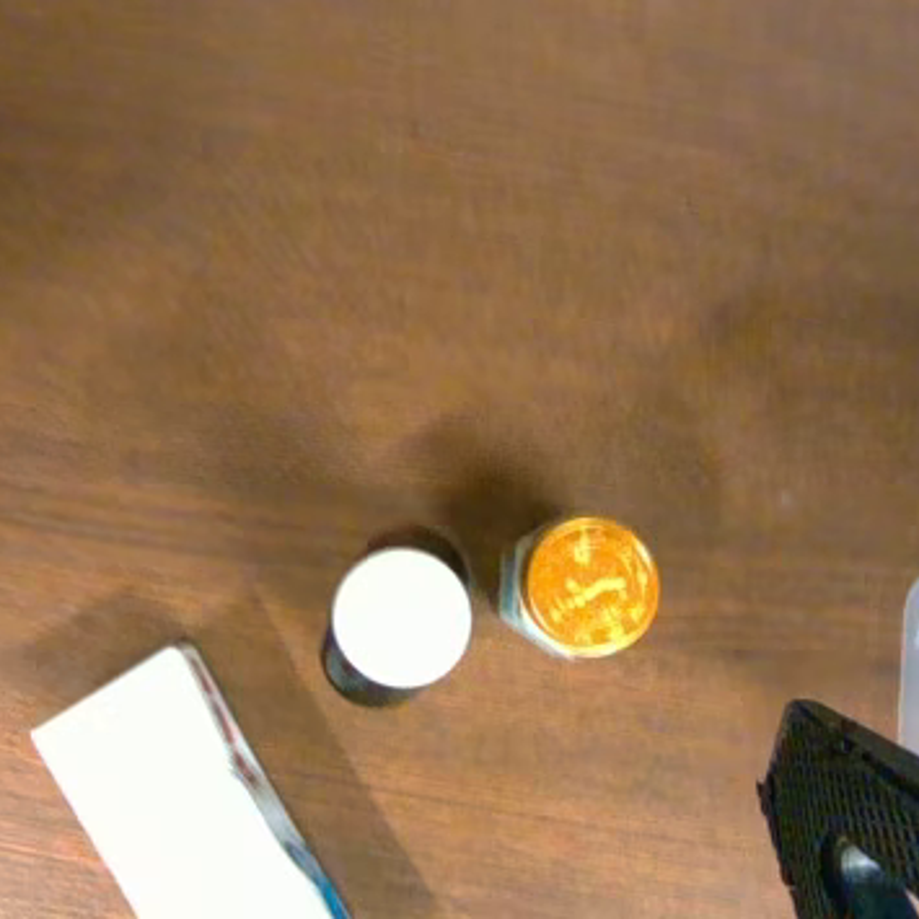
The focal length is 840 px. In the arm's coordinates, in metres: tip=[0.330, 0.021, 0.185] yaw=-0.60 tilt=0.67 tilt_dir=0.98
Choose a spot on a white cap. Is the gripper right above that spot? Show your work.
White cap: at (399, 599)
Going straight down, the gripper lands at: (369, 695)
Gap right in the image ≈ 0.008 m
Gap up in the image ≈ 0.021 m
Image right, in the arm's axes = (cos(yaw), sin(yaw)) = (cos(-0.60), sin(-0.60)) = (0.825, -0.565)
Image up, in the arm's axes = (-sin(yaw), cos(yaw)) = (0.565, 0.825)
Move = gap right × image right + gap up × image up = 0.008 × (0.825, -0.565) + 0.021 × (0.565, 0.825) = (0.018, 0.013) m
Goal = tip + move = (0.330, 0.021) + (0.018, 0.013) = (0.348, 0.034) m
Length of the move = √(0.018² + 0.013²) = 0.022 m
Lined up (within 0.02 m)? 0.022 ≥ 0.02, so no
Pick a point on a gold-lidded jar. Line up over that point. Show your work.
Gold-lidded jar: at (583, 581)
Going straight down, the gripper lands at: (369, 695)
Gap right in the image ≈ 0.062 m
Gap up in the image ≈ 0.029 m
Image right, in the arm's axes = (cos(yaw), sin(yaw)) = (cos(-0.60), sin(-0.60)) = (0.825, -0.565)
Image up, in the arm's axes = (-sin(yaw), cos(yaw)) = (0.565, 0.825)
Move = gap right × image right + gap up × image up = 0.062 × (0.825, -0.565) + 0.029 × (0.565, 0.825) = (0.068, -0.011) m
Goal = tip + move = (0.330, 0.021) + (0.068, -0.011) = (0.398, 0.010) m
Length of the move = √(0.068² + (-0.011)²) = 0.069 m
Lined up to begin with (within 0.02 m)? 0.069 ≥ 0.02, so no
